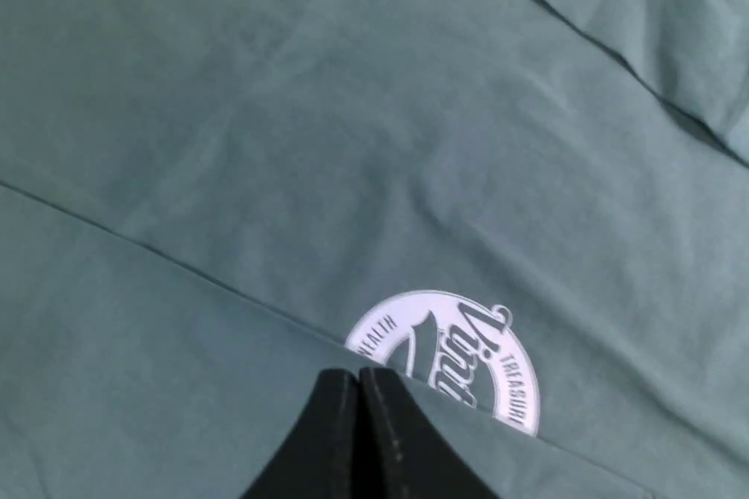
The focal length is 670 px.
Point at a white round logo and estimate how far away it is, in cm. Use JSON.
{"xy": [422, 318], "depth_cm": 28.5}
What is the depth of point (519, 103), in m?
0.332
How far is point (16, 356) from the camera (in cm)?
26.1
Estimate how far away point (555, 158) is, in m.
0.322
